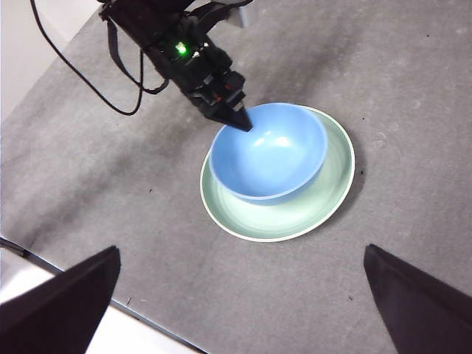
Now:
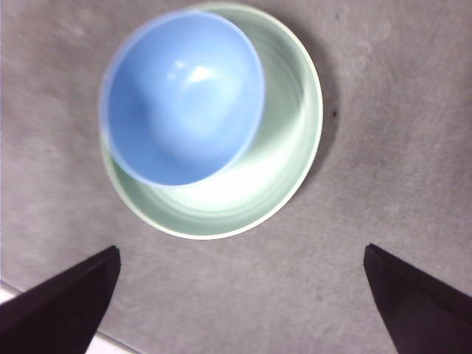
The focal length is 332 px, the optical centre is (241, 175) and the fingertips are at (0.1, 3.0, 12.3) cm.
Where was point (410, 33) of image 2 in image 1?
[410, 129]
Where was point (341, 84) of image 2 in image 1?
[366, 155]
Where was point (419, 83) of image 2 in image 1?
[418, 157]
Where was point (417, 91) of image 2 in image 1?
[417, 161]
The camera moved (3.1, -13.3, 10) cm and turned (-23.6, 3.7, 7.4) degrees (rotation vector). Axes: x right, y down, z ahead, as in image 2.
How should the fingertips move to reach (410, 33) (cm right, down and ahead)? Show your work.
Match in image 1: (410, 129)
Lens distortion: small
Without the rotation = (410, 129) rotated by (23.6, -3.7, -7.4) degrees = (392, -49)
Shift in y = -49 - 33 = -82 px
Pixels from centre = -49 - 175 = -224 px
Depth = (focal length * move down - pixels from centre * move ahead) / shift = (332 * (-13.3) - (-224) * 10) / (-82) = (-4415.6 - (-2240)) / (-82) = -2175.6 / (-82) = 26.5 cm
Right of the camera = (x - centre x) * depth / focal length = (410 - 241) * 26.5 / 332 = 13.5 cm
Down from the camera = (y - centre y) * depth / focal length = (33 - 175) * 26.5 / 332 = -11.3 cm
Offset = (right, down, depth) - fingertips = (13.5, -11.3, 26.5) - (0.1, 3.0, 12.3) = (13.4, -14.3, 14.2) cm
Between the fingers? no
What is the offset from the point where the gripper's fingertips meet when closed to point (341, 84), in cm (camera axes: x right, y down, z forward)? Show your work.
Match in image 1: (366, 155)
Lens distortion: small
Without the rotation = (366, 155) rotated by (23.6, -3.7, -7.4) degrees = (343, -9)
Shift in y = -9 - 84 = -93 px
Pixels from centre = -9 - 175 = -184 px
Depth = (focal length * move down - pixels from centre * move ahead) / shift = (332 * (-13.3) - (-184) * 10) / (-93) = (-4415.6 - (-1840)) / (-93) = -2575.6 / (-93) = 27.7 cm
Right of the camera = (x - centre x) * depth / focal length = (341 - 241) * 27.7 / 332 = 8.3 cm
Down from the camera = (y - centre y) * depth / focal length = (84 - 175) * 27.7 / 332 = -7.6 cm
Offset = (right, down, depth) - fingertips = (8.3, -7.6, 27.7) - (0.1, 3.0, 12.3) = (8.2, -10.6, 15.4) cm
Between the fingers? no
